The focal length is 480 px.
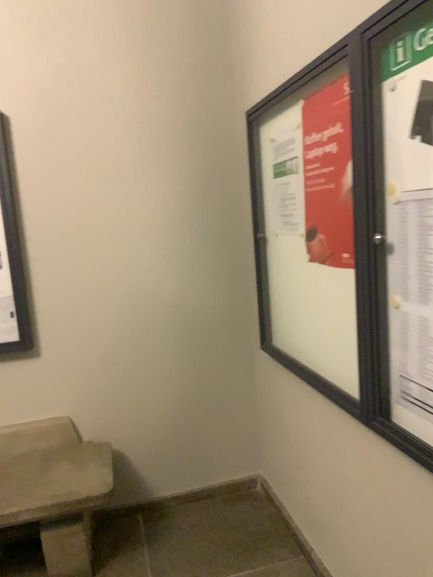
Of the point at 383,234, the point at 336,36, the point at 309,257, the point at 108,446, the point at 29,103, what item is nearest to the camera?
the point at 383,234

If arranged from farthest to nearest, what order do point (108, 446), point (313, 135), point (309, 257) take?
point (108, 446), point (309, 257), point (313, 135)

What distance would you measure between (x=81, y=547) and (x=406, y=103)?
82.2 inches

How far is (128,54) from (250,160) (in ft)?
2.60

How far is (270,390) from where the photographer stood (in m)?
2.49

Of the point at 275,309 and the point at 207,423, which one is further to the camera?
the point at 207,423

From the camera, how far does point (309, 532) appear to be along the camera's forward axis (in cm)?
214

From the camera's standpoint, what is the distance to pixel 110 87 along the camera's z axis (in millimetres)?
2336

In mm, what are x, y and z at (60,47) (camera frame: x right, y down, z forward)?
(-725, -1102, 2266)

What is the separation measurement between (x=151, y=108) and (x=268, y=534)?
215 cm

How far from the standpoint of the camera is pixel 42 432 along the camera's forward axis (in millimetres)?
2379

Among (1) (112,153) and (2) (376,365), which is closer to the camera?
(2) (376,365)

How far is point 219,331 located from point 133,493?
97cm

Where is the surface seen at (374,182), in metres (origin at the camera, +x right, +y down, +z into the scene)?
(0.43, -0.27, 1.31)

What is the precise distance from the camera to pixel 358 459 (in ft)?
5.31

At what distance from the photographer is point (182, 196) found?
248cm

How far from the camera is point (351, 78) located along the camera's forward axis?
4.34 ft

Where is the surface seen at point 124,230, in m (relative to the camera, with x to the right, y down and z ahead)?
(-0.46, -0.26, 2.43)

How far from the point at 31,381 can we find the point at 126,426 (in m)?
0.54

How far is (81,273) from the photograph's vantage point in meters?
2.41

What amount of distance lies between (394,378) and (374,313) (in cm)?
19

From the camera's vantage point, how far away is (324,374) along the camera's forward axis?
1822 millimetres

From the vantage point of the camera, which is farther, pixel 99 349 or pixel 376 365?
pixel 99 349
